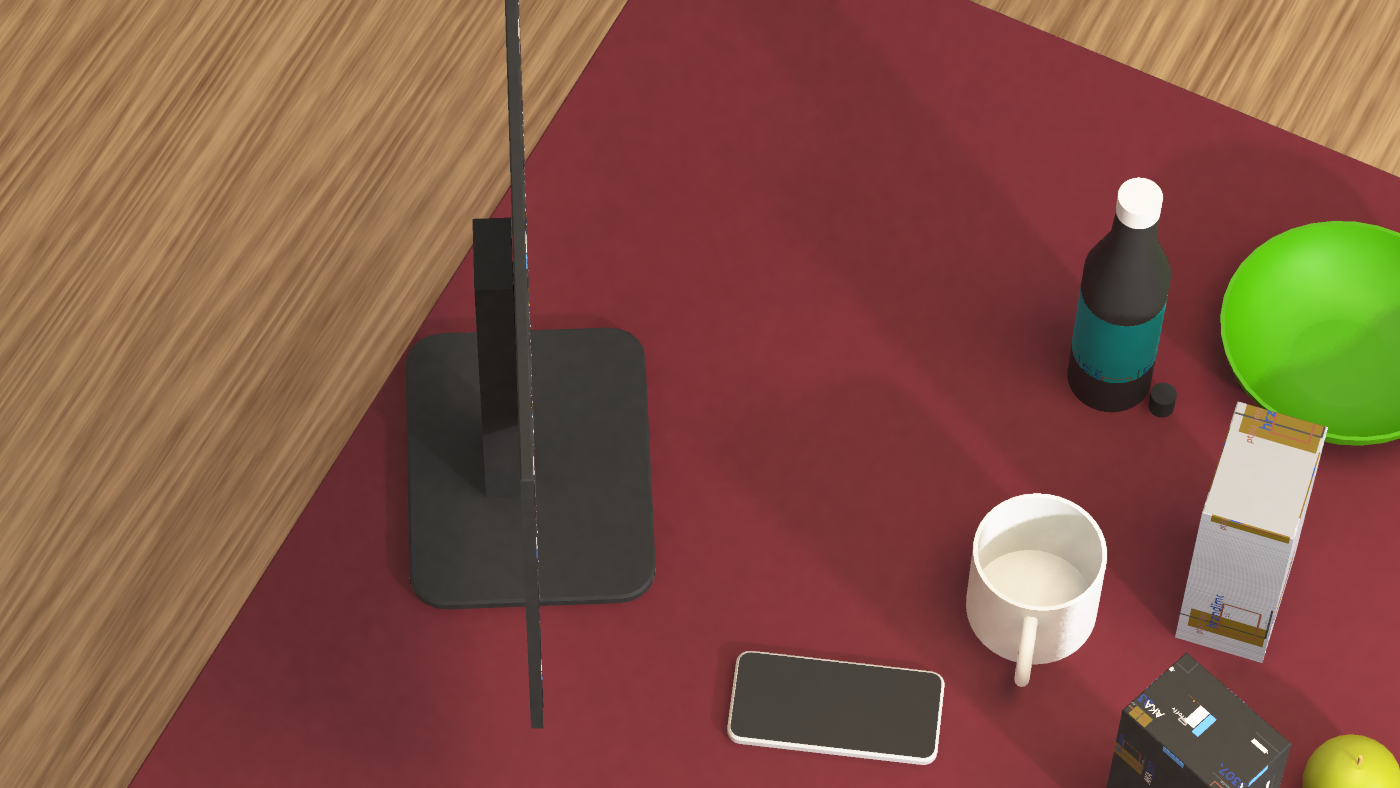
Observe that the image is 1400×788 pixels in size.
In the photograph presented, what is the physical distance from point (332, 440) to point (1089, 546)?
1.105 m

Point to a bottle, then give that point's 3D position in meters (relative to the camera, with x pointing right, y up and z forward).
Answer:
(1121, 305), at (0.287, 0.060, 3.075)

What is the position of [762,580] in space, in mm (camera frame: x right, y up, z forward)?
(43, -129, 3121)

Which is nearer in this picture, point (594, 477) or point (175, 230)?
point (594, 477)

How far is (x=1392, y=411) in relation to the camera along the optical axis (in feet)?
10.462

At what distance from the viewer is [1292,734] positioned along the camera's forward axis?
3064mm

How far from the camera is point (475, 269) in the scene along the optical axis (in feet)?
9.571

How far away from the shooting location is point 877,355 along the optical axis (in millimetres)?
3216

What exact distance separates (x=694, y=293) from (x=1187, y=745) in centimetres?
56.8

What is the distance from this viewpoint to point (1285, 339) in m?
3.222

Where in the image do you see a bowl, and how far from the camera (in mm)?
(1321, 328), 3228 mm

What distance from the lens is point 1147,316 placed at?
309.1 centimetres

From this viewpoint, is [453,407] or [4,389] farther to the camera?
[4,389]

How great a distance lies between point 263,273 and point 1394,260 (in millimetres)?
1252

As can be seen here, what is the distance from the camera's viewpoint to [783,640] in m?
3.097

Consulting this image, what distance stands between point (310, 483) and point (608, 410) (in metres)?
0.862

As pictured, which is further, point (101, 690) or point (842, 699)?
point (101, 690)

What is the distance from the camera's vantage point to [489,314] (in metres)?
2.935

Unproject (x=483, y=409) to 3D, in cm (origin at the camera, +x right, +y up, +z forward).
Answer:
(-14.6, -1.0, 303.8)
